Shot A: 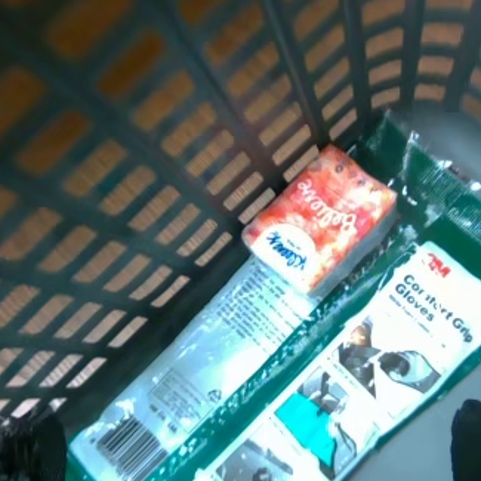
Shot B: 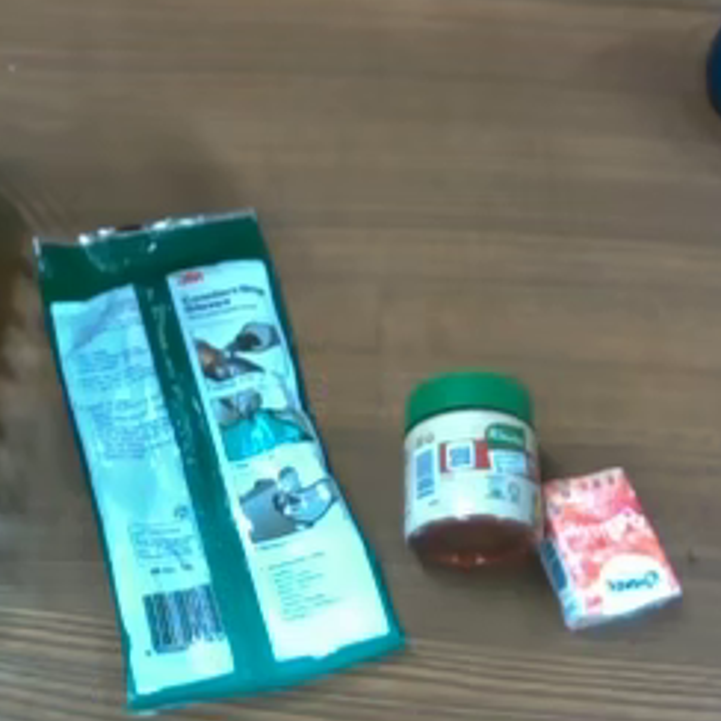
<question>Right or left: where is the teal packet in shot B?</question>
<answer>left</answer>
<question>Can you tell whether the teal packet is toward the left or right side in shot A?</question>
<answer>right</answer>
